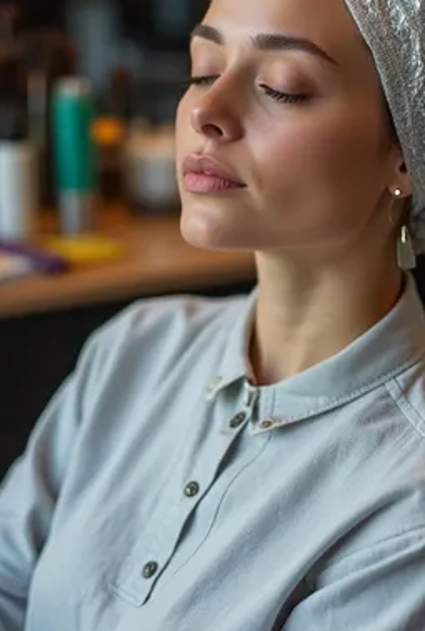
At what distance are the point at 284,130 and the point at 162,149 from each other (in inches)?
44.9

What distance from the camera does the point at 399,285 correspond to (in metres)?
1.10

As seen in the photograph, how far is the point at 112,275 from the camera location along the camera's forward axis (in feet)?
6.06

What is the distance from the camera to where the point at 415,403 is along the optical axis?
3.31 feet

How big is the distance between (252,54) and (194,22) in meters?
1.20

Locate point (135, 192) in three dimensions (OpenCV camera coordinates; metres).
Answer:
(-0.11, -0.18, 2.13)

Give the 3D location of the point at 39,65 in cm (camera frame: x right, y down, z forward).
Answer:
(-25, -36, 210)

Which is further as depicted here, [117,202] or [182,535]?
[117,202]

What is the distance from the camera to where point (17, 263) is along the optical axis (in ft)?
6.05

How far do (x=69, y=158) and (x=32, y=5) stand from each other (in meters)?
0.34

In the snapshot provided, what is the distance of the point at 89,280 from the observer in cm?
183

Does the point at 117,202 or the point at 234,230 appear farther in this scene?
the point at 117,202

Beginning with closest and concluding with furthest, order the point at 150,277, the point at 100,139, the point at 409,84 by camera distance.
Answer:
the point at 409,84, the point at 150,277, the point at 100,139

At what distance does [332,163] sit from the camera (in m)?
0.98

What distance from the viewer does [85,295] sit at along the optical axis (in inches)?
71.5

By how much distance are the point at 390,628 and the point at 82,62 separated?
5.07 ft

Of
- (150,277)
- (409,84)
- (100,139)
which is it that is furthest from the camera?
(100,139)

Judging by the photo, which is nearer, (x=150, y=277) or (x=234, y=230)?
(x=234, y=230)

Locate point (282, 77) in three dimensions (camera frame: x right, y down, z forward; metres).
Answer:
(0.05, -0.16, 0.98)

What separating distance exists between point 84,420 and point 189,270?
69 centimetres

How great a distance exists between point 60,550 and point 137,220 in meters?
1.03

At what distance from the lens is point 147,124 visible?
2214 mm

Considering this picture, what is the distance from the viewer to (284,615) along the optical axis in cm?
98
